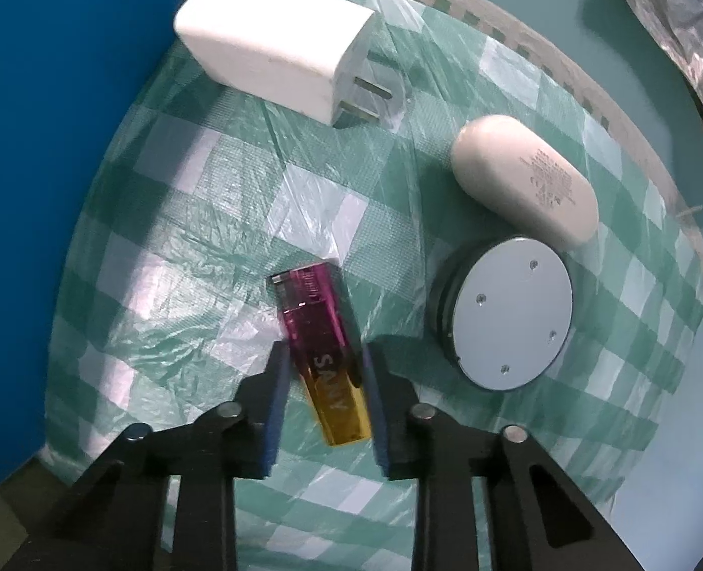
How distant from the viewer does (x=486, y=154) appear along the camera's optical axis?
95 mm

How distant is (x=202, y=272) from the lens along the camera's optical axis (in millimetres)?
118

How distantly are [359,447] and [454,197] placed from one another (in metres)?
0.121

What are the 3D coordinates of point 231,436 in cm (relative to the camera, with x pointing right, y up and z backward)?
(-3.0, -4.0, -7.0)

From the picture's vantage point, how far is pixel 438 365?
0.434 feet

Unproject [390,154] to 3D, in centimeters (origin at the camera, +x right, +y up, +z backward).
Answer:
(1.7, 5.3, -11.8)

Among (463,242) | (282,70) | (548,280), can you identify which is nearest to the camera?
(282,70)

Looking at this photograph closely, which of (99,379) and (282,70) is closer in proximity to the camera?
(282,70)

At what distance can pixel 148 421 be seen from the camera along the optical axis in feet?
0.412

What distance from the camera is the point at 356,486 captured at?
139 millimetres

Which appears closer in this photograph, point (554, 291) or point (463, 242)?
point (554, 291)

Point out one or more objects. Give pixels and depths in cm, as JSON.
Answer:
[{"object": "white plug adapter", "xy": [273, 44], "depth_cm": 6.4}, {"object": "round grey disc", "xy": [510, 316], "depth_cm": 10.1}, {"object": "green checked cloth", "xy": [218, 230], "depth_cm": 11.6}, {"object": "white oval case", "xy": [526, 180], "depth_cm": 9.7}]

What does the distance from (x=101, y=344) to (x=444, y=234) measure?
17.2 cm

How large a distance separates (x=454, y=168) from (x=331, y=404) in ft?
0.350

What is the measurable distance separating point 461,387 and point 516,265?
0.066m

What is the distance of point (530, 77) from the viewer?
0.379 feet

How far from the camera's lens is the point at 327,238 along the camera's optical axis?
0.121 m

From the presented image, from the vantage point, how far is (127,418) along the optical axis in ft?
0.408
